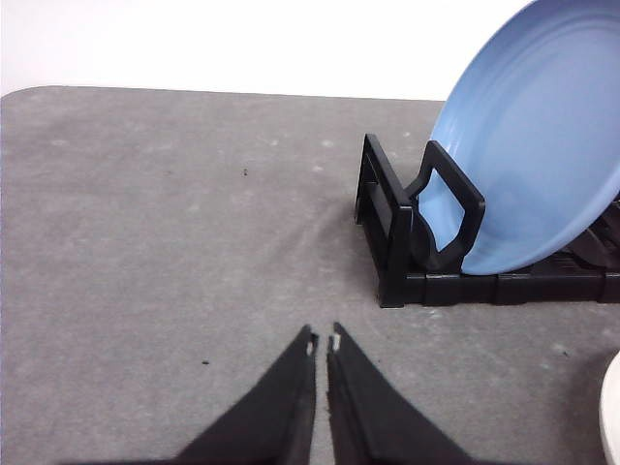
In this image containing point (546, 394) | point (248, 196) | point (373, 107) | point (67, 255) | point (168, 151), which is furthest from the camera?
point (373, 107)

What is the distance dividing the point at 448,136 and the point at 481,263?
0.143m

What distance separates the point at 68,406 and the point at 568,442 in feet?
0.833

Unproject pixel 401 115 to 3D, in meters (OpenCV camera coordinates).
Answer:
(0.116, -0.171, 0.648)

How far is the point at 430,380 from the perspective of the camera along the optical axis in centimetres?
25.1

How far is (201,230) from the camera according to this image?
366 mm

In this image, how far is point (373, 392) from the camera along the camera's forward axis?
0.087 m

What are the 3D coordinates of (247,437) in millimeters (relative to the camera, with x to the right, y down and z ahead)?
(-12, 34, 73)

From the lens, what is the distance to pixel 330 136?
22.18 inches

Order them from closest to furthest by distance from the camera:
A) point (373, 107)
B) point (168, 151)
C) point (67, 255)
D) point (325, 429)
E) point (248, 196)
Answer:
point (325, 429) < point (67, 255) < point (248, 196) < point (168, 151) < point (373, 107)

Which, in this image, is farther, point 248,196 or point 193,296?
point 248,196

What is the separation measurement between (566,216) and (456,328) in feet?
0.312

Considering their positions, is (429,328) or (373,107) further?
(373,107)

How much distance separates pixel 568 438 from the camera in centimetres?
22.5

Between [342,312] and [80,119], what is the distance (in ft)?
1.502

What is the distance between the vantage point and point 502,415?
0.772ft

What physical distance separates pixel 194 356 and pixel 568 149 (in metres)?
0.258

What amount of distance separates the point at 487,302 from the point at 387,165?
12.0 centimetres

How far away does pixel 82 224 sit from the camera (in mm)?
363

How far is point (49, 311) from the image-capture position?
27.8 centimetres

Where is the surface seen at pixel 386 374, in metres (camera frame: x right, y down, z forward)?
(0.036, 0.082, 0.253)

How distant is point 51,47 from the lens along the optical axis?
2.112 ft
